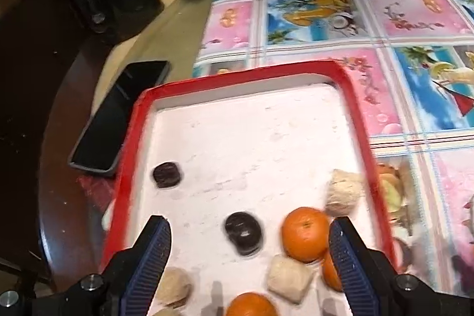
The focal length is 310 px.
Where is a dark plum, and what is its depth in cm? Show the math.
Pixel: (244, 233)
Opposite edges: (231, 213), (258, 250)
Span in pixels = √((258 - 231)² + (250 - 213)²) = 46 px
Physical span ≈ 3.2 cm
Depth = focal length × physical span / span in pixels = 310 × 3.2 / 46 = 21.6 cm
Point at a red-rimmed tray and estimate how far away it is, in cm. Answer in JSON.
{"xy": [133, 152], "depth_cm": 27.3}
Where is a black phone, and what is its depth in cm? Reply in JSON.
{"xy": [121, 110], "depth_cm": 33.9}
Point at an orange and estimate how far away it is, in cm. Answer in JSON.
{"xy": [305, 234], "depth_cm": 18.9}
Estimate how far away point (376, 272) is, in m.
0.08
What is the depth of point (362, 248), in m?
0.09
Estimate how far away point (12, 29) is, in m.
0.90
